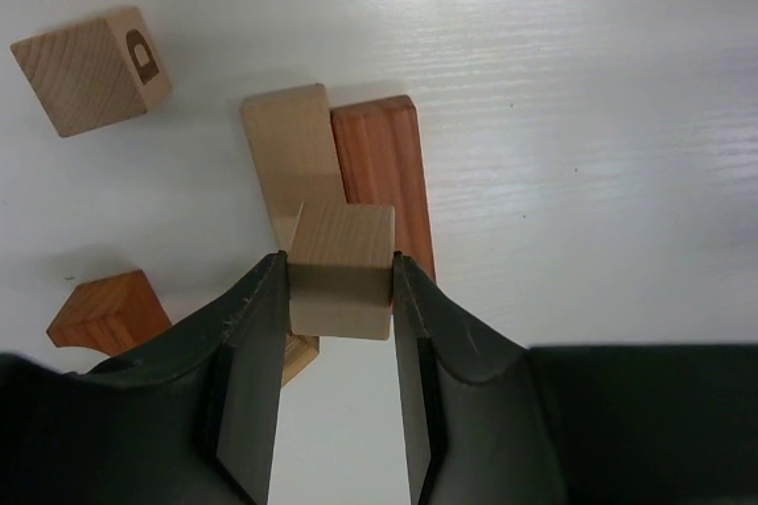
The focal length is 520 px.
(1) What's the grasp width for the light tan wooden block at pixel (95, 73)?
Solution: The light tan wooden block at pixel (95, 73): about 0.038 m.
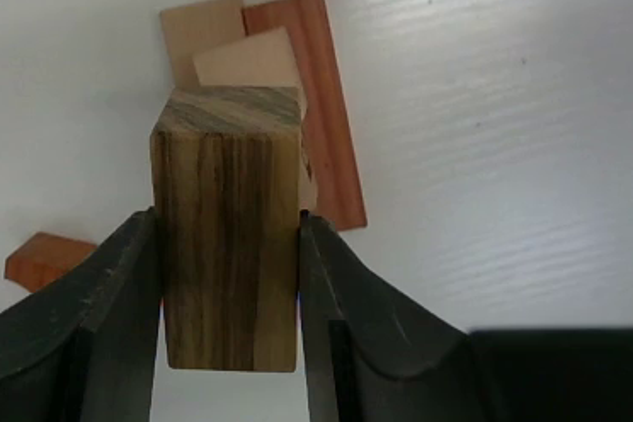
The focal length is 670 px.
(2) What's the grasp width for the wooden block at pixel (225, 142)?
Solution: The wooden block at pixel (225, 142): about 0.028 m.
